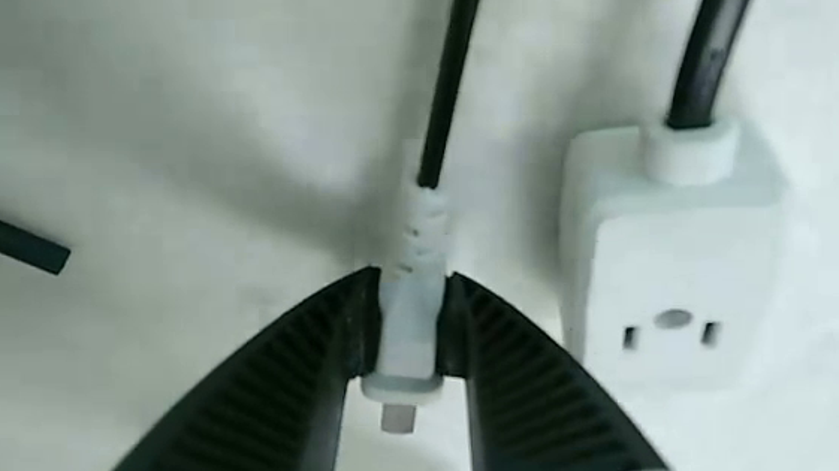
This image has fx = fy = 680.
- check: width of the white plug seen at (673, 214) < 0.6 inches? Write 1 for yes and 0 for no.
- 0
